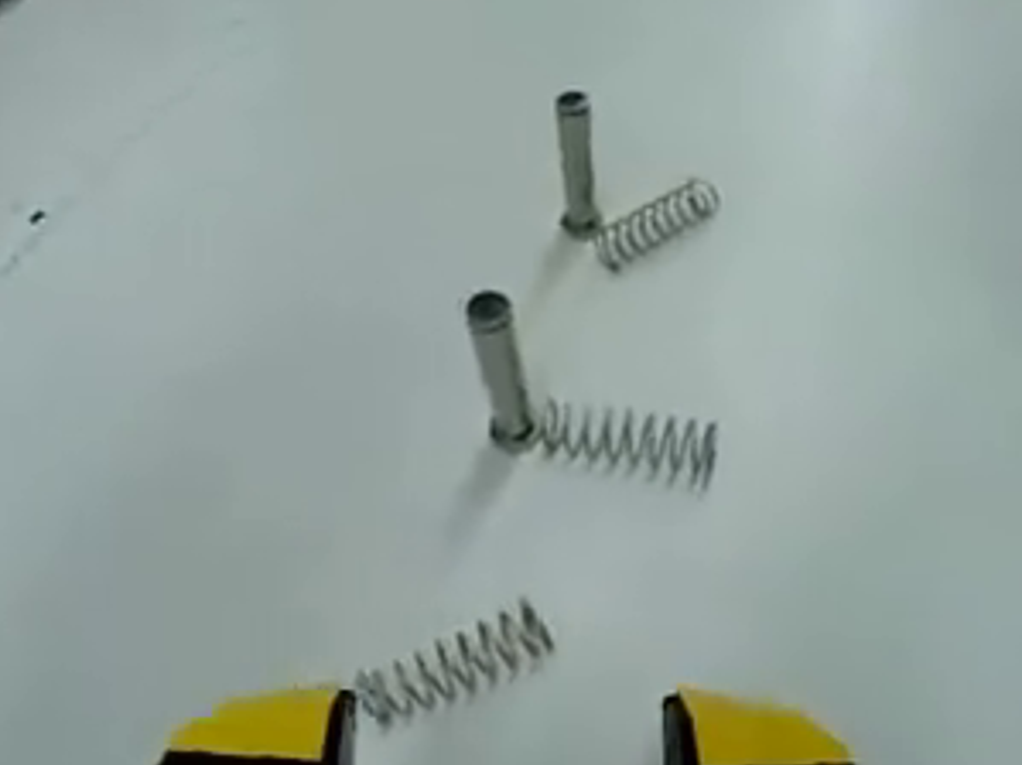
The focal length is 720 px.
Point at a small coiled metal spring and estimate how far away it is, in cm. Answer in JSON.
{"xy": [620, 438], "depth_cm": 21.8}
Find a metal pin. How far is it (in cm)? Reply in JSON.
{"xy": [514, 428], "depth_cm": 21.6}
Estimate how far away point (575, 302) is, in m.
0.255
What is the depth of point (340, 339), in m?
0.258
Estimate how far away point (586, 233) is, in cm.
27.5
